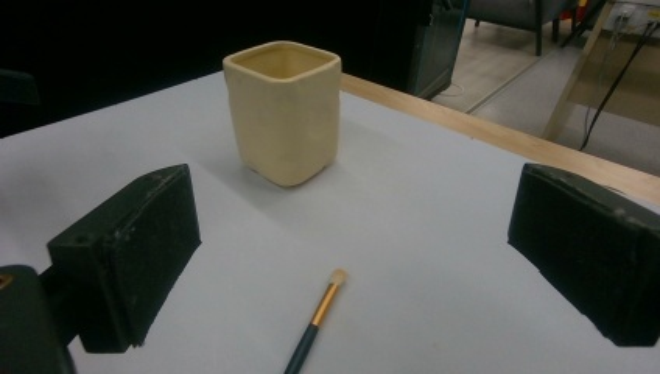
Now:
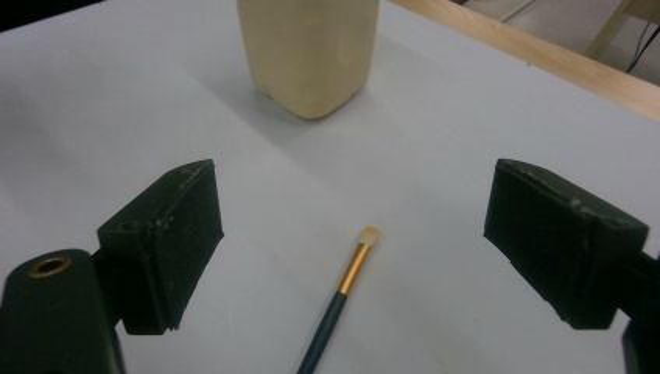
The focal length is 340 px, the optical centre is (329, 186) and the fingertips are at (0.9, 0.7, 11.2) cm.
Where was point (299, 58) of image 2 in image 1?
[277, 136]
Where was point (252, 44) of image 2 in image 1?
[240, 127]
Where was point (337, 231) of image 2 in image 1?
[310, 275]
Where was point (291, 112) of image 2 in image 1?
[273, 182]
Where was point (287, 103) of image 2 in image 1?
[268, 174]
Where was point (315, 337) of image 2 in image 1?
[290, 363]
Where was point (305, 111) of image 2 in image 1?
[284, 179]
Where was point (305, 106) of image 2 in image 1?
[283, 175]
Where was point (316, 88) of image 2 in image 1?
[292, 159]
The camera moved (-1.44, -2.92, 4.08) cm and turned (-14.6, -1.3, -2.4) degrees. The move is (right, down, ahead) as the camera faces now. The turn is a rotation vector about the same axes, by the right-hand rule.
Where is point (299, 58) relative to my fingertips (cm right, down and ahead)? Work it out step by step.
Same point in image 1: (277, 136)
Lens distortion: small
Corrected for the turn = (277, 136) rotated by (14.6, 1.3, 2.4) degrees = (286, 40)
Parallax in y = 40 - 58 = -18 px
Pixels from centre = 40 - 186 = -146 px
Depth = (focal length * move down - pixels from centre * move ahead) / parallax = (340 * (-2.92) - (-146) * 4.08) / (-18) = (-992.8 - (-595.68)) / (-18) = -397.12 / (-18) = 22.1 cm
Right of the camera = (x - centre x) * depth / focal length = (299 - 329) * 22.1 / 340 = -1.9 cm
Down from the camera = (y - centre y) * depth / focal length = (58 - 186) * 22.1 / 340 = -8.3 cm
From the fingertips = (right, down, depth) - fingertips = (-1.9, -8.3, 22.1) - (0.9, 0.7, 11.2) = (-2.8, -9.0, 10.9) cm
Between the fingers? no
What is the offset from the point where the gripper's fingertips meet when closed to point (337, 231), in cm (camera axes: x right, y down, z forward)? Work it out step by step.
Same point in image 1: (310, 275)
Lens distortion: small
Corrected for the turn = (310, 275) rotated by (14.6, 1.3, 2.4) degrees = (316, 186)
Parallax in y = 186 - 231 = -45 px
Pixels from centre = 186 - 186 = 0 px
Depth = (focal length * move down - pixels from centre * move ahead) / parallax = (340 * (-2.92) - 0 * 4.08) / (-45) = (-992.8 - 0) / (-45) = -992.8 / (-45) = 22.1 cm
Right of the camera = (x - centre x) * depth / focal length = (337 - 329) * 22.1 / 340 = 0.5 cm
Down from the camera = (y - centre y) * depth / focal length = (231 - 186) * 22.1 / 340 = 2.9 cm
From the fingertips = (right, down, depth) - fingertips = (0.5, 2.9, 22.1) - (0.9, 0.7, 11.2) = (-0.4, 2.2, 10.9) cm
Between the fingers? no
